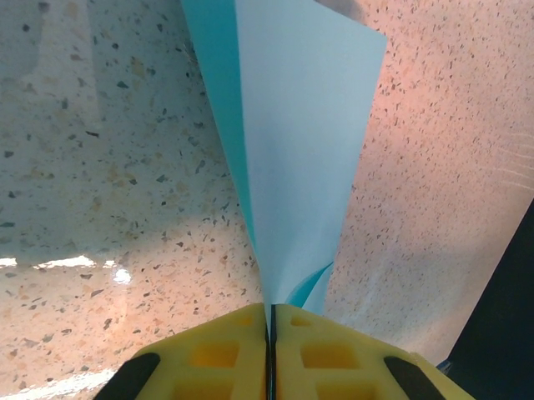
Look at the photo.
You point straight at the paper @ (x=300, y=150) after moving 1.1 cm right and 3.0 cm up.
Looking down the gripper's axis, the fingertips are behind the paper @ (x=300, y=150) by 6.1 cm.
